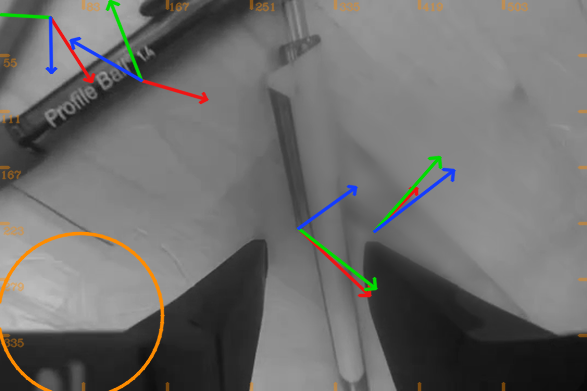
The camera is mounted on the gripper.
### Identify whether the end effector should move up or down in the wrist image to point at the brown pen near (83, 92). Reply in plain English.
Needs to go up.

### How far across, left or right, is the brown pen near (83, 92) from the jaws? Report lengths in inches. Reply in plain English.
Maybe 2.2 inches to the left.

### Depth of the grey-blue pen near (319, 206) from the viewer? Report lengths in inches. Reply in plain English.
The grey-blue pen near (319, 206) sits about 3.9 inches away.

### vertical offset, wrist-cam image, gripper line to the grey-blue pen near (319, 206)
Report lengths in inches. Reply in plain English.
Approximately 0.7 inches up.

